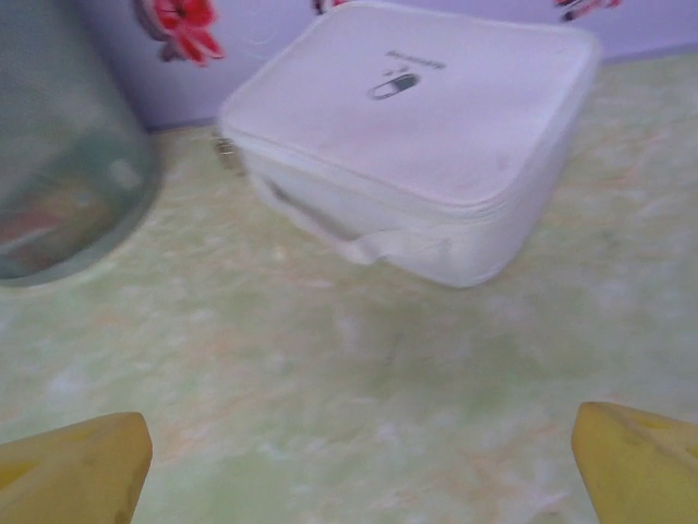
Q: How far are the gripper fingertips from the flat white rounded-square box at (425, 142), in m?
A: ~0.230 m
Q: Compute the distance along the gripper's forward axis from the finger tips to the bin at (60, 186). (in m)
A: ~0.263 m
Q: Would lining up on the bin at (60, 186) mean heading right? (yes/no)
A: no
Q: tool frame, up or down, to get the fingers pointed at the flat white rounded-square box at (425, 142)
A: up
